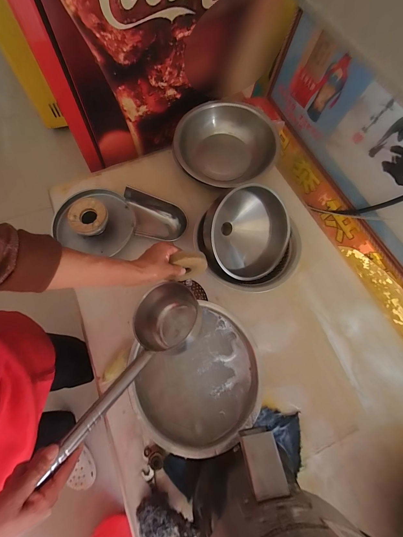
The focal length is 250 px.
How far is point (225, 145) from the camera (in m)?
0.754
